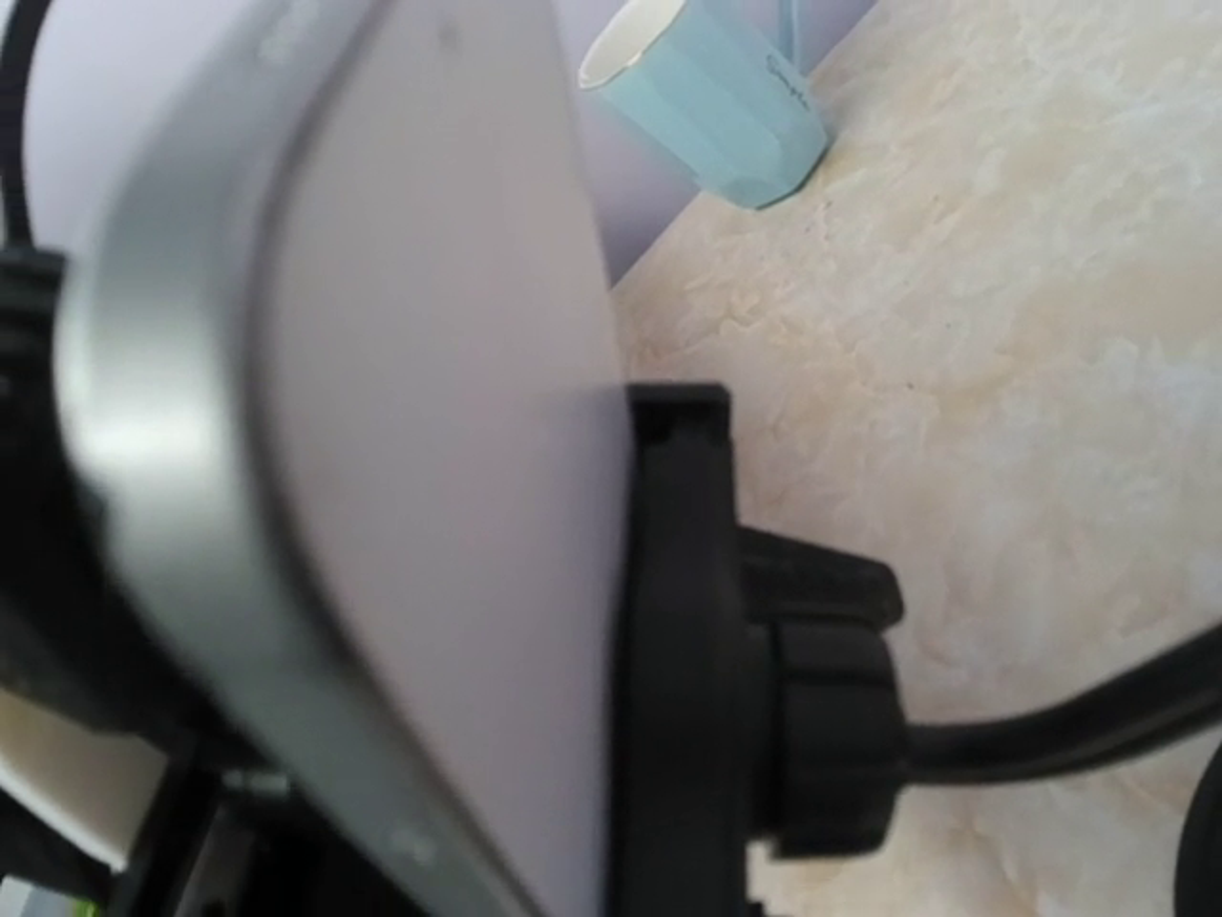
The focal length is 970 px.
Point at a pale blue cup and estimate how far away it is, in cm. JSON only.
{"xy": [684, 67], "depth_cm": 41.5}
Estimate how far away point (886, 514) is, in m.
0.32
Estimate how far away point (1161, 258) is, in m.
0.28
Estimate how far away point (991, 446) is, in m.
0.30
